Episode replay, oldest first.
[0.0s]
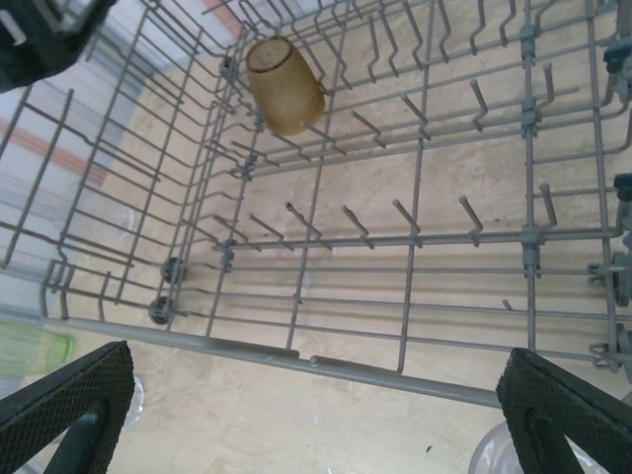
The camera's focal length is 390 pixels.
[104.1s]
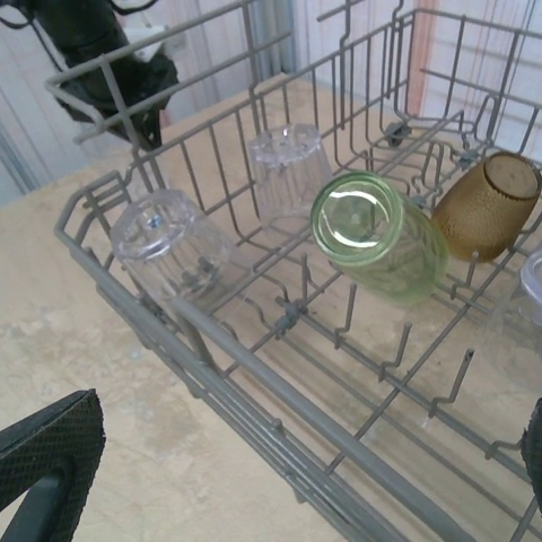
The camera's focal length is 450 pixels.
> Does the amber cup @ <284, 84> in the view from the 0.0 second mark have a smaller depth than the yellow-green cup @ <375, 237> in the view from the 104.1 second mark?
No.
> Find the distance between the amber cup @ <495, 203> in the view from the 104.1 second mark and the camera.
34.6 cm.
